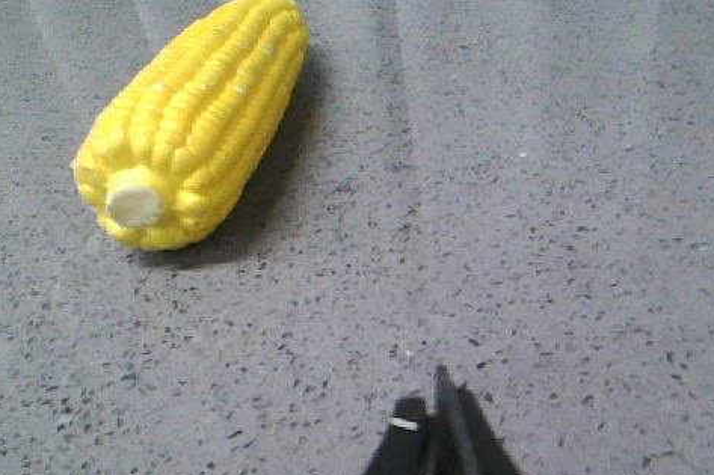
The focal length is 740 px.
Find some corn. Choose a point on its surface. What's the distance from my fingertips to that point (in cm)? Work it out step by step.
Where the fingertips would meet: at (444, 451), depth: about 11.7 cm
Corn: at (163, 166), depth: about 21.4 cm
Ahead = object depth - fingertip depth = 21.4 - 11.7 = 9.7 cm
Right of the fingertips: about -7.8 cm
Down from the fingertips: about -5.5 cm
Distance = sqrt(ahead^2 + right^2 + down^2) = sqrt(9.7^2 + (-7.8)^2 + (-5.5)^2) = 13.6 cm
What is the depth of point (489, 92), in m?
0.321
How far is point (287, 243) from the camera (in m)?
0.241
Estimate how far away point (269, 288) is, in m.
0.223
